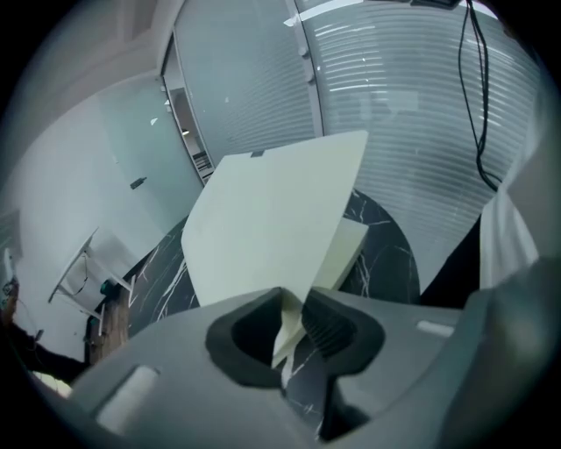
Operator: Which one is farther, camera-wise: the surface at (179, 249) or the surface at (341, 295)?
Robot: surface at (179, 249)
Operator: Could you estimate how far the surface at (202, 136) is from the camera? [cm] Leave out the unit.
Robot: 93.1
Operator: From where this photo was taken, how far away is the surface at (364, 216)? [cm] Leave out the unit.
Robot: 31.7
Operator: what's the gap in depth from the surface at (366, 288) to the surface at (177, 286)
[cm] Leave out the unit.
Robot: 6.1
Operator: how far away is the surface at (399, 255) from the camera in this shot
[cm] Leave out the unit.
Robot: 21.4
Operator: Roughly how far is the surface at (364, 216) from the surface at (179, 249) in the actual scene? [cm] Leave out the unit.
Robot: 56.2
